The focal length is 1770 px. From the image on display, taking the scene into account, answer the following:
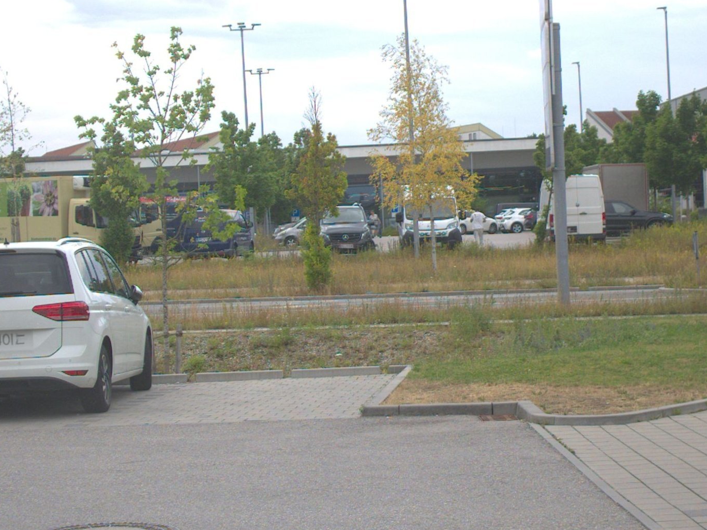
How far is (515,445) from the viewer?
497 inches

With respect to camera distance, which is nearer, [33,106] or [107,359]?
[107,359]

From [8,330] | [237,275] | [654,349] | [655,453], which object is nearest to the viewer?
[655,453]

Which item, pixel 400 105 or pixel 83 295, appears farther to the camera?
pixel 400 105

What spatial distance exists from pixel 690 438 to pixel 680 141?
66093 millimetres

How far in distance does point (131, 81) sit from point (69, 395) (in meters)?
9.04

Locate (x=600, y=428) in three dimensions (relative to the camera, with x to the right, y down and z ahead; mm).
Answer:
(1864, 1227, 13399)

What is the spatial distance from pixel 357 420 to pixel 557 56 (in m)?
19.6

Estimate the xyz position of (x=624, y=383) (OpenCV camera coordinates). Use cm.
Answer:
(248, 108, 1625)

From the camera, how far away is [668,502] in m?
10.00

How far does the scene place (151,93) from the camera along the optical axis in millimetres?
24168

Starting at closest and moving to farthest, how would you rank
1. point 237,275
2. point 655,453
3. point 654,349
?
point 655,453
point 654,349
point 237,275

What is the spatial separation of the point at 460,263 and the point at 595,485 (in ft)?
140

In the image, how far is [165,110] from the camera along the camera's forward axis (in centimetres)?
2443

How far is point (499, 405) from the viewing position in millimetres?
14959

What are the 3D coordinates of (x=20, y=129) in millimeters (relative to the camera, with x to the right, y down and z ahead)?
(-10293, -4176, 54733)

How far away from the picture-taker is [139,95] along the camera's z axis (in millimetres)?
23579

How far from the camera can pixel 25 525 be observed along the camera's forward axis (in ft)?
31.5

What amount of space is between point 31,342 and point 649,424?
5787 millimetres

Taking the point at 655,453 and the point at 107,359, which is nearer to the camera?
the point at 655,453

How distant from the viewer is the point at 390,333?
91.9 ft

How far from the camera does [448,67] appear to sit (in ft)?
175

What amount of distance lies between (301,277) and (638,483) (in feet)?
136
